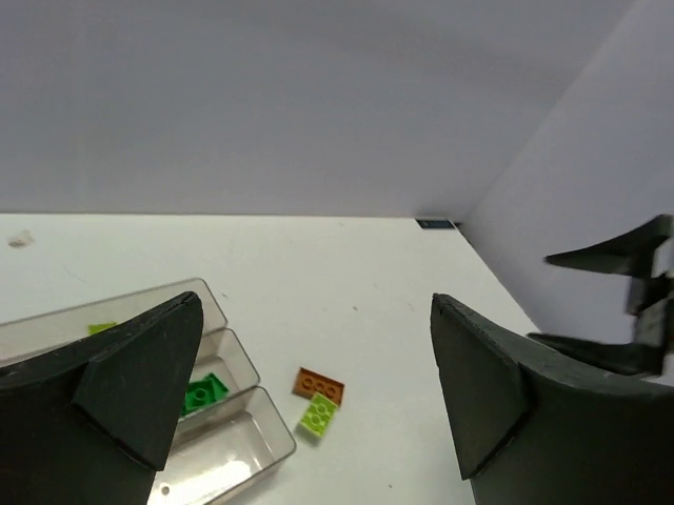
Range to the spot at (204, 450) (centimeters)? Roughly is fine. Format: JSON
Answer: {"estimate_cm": 43}
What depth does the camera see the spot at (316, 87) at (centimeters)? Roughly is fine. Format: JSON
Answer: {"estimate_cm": 59}
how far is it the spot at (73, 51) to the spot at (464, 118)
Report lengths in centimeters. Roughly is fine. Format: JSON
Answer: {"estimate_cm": 61}
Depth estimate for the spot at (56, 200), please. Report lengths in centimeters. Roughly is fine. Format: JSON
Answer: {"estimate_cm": 56}
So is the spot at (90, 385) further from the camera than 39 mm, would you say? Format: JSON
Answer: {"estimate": true}
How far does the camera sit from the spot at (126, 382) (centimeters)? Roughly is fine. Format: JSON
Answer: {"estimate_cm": 10}
